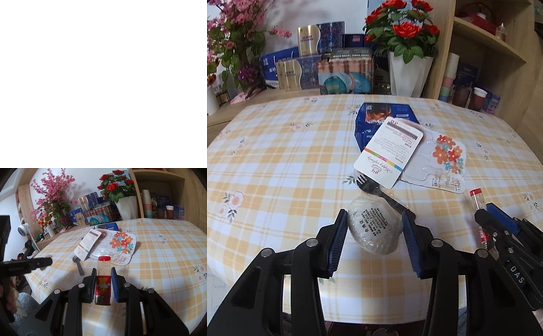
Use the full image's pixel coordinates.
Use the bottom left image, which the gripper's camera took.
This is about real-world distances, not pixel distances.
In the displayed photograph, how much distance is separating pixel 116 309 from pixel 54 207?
46.50 inches

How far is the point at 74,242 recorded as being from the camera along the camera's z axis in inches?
16.21

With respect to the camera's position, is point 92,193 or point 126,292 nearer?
point 126,292

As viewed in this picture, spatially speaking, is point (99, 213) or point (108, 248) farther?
point (99, 213)

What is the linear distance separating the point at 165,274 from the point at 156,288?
4.1 cm

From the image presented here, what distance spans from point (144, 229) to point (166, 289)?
293 millimetres

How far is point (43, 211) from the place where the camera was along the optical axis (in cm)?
79.4

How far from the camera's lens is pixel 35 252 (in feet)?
3.409

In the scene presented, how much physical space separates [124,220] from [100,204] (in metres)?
0.317

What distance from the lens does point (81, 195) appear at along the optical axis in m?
0.827

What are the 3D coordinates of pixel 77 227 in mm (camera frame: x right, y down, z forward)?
(-316, -291, 918)

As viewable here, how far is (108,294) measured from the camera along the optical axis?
0.098m

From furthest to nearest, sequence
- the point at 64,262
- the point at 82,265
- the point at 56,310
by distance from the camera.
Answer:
the point at 64,262
the point at 82,265
the point at 56,310

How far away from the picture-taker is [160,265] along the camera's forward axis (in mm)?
149

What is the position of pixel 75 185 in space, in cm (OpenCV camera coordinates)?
(-38.5, -87.2, 75.2)

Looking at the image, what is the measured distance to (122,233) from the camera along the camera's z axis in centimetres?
24.0

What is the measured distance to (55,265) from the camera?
0.273 metres

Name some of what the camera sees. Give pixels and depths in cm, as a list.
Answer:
- red lighter (103, 286): 10.2 cm
